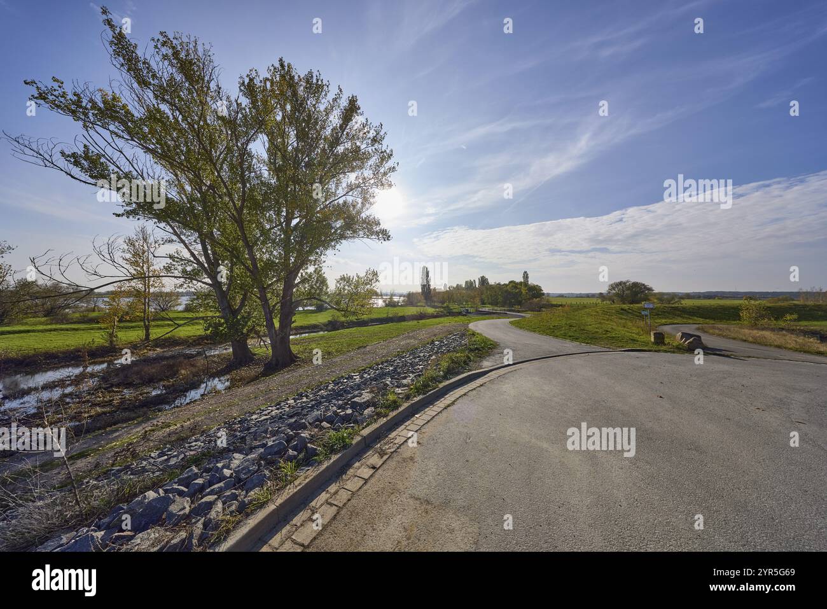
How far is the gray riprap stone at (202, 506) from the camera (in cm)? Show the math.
Edge pixels: (192, 516), (216, 495)
Actual size ~ 37.5 cm
Apparent size = sqrt((216 - 192)**2 + (516 - 495)**2) = 32 px
Focal length ~ 280 px
Depth = focal length * actual size / apparent size = 280 * 37.5 / 32 = 328.1 cm
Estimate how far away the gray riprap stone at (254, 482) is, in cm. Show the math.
Edge pixels: (243, 487), (268, 475)
Actual size ~ 38.2 cm
Apparent size = sqrt((268 - 243)**2 + (487 - 475)**2) = 28 px
Depth = focal length * actual size / apparent size = 280 * 38.2 / 28 = 382.0 cm
